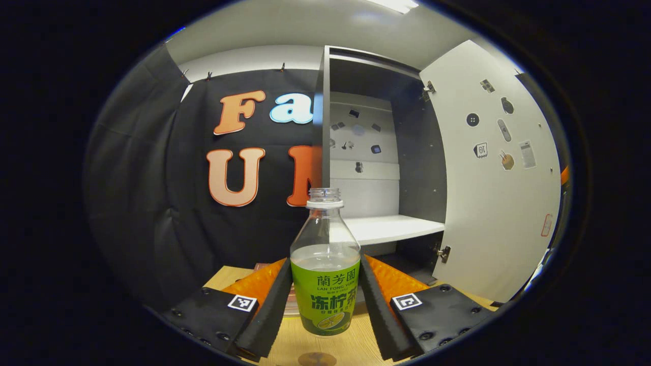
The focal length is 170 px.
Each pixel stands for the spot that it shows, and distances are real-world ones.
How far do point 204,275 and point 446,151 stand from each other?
134.2cm

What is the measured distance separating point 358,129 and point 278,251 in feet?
2.423

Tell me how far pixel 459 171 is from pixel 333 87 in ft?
1.966

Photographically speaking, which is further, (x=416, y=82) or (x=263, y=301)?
(x=416, y=82)

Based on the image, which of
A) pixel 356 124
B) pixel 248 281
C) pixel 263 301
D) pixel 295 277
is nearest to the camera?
pixel 263 301

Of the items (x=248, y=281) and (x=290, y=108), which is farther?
(x=290, y=108)

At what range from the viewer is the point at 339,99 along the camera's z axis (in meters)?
0.630

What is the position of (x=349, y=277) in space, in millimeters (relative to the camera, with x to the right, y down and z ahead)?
(20, 83, 108)

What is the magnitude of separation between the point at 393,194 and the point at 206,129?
3.393 ft

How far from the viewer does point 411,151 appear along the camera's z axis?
542 millimetres

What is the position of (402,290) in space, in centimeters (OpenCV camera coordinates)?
(5.0, 7.6, 7.4)

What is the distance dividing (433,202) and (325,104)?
0.443 metres

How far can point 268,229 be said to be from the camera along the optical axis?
0.721m

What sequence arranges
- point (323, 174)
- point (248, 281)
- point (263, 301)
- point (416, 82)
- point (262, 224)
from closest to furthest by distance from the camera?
1. point (263, 301)
2. point (248, 281)
3. point (323, 174)
4. point (416, 82)
5. point (262, 224)

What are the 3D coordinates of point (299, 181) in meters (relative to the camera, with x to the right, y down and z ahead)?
(-0.114, -0.019, 0.742)

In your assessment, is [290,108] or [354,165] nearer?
[354,165]

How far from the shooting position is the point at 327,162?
0.305 metres

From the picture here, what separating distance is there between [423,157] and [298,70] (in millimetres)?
991

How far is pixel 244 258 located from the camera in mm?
708

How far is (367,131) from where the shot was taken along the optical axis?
0.631 m

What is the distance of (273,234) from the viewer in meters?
0.721

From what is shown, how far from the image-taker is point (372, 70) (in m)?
0.409

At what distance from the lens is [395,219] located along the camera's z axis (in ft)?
1.704
